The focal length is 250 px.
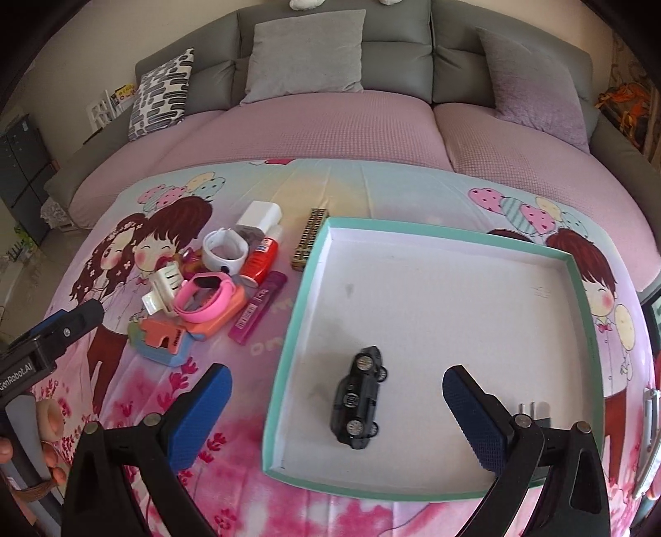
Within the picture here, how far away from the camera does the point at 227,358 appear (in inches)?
8.34

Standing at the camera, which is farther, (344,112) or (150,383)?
(344,112)

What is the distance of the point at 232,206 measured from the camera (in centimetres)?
32.0

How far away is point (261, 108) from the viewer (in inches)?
22.78

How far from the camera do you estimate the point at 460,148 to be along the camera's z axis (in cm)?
42.8

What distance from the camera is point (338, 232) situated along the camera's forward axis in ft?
0.842

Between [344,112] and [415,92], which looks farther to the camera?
[415,92]

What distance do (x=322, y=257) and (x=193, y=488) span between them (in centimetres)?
25.1

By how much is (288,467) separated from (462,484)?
0.447ft

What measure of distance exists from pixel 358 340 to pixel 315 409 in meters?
0.067

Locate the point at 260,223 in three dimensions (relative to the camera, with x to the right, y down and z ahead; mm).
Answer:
(-83, -76, 267)

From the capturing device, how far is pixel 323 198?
1.015 feet

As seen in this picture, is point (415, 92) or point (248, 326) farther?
point (415, 92)

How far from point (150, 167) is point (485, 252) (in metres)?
0.853

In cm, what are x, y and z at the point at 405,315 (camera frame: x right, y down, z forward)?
(6.2, 2.1, 21.5)

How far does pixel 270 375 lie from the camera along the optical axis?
201 millimetres

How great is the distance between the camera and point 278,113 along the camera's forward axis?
20.97 inches

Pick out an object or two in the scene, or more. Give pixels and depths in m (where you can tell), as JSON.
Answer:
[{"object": "dark plug", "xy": [544, 423]}, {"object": "gold patterned bar", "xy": [309, 238]}, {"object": "teal-rimmed tray", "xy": [306, 298], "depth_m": 0.214}, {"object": "black toy car", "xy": [360, 399], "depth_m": 0.154}, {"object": "purple pen case", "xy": [258, 308], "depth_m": 0.230}]
